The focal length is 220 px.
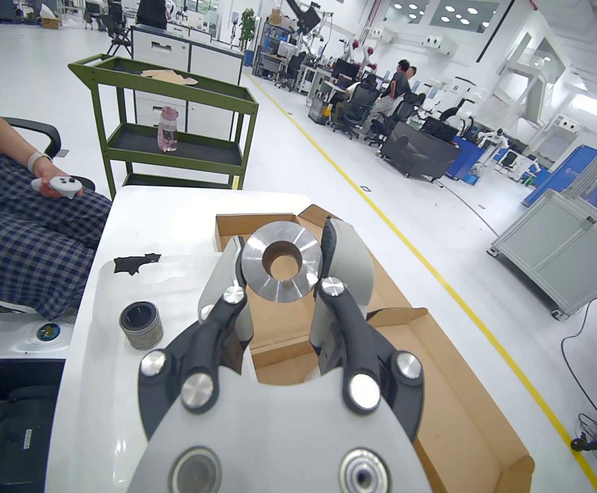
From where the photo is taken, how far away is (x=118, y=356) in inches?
13.17

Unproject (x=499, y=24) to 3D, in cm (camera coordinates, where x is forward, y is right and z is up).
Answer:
(357.6, 395.7, 402.1)

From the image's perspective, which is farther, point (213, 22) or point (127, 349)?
point (213, 22)

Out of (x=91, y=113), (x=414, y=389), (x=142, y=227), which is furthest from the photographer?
(x=91, y=113)

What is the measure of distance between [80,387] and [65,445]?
0.349ft

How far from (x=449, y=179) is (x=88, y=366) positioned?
15.862 ft

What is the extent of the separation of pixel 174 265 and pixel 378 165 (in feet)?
11.131

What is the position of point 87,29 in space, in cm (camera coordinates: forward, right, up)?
(434.7, -447.1, 459.0)

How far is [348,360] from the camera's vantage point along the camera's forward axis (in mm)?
65

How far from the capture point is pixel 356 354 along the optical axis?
2.60 inches

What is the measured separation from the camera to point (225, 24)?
187.88 inches

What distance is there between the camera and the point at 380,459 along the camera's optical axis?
4.5 cm

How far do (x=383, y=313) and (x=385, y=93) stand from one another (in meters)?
4.210

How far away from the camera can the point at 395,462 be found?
0.044m

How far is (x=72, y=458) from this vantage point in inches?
8.94

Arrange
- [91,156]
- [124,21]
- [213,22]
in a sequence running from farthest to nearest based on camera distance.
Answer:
[213,22] → [124,21] → [91,156]

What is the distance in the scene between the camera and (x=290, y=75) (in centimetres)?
522.4

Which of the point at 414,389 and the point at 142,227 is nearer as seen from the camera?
the point at 414,389

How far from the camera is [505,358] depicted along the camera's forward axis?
1.270 m

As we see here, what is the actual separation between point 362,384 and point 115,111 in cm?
313.0

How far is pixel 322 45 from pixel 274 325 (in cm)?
694.5

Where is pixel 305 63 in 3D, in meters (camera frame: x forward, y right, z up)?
(5.007, 0.353, 4.011)

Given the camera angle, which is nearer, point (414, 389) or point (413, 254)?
point (414, 389)
